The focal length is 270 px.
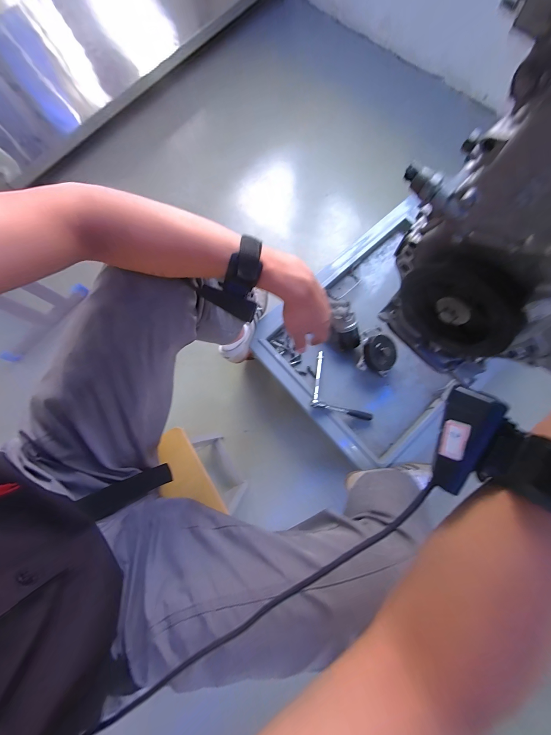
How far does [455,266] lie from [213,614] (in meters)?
0.48

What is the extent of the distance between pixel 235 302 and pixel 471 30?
2.02 m

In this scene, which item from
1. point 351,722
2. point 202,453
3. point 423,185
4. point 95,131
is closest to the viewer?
point 351,722

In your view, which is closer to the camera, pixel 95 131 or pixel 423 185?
pixel 423 185

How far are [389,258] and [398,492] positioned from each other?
0.76m

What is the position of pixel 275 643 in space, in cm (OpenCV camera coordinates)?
(0.0, 27.5, 26.9)

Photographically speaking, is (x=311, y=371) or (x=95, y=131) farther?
(x=95, y=131)

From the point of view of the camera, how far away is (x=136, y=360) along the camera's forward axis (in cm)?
34.2

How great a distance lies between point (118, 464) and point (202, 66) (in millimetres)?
1621

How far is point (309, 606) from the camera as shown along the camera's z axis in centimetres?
26.3

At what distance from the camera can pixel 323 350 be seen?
0.83m

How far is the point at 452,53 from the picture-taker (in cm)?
133.1

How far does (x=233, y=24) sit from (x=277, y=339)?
1.50 m

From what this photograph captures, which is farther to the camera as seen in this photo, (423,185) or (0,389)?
(0,389)

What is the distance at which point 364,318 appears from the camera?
867 mm

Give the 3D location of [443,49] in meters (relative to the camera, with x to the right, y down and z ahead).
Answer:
(0.841, -1.588, 1.331)

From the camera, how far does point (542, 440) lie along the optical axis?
14.8 centimetres

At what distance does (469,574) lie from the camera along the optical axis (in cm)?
15.9

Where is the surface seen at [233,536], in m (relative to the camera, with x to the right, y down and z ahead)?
(-0.055, 0.225, 0.358)

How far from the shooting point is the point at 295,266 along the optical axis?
31.3 centimetres

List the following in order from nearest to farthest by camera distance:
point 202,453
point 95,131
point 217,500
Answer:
1. point 217,500
2. point 202,453
3. point 95,131

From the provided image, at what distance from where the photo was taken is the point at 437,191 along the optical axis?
26.2 cm

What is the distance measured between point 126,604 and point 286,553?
214 mm
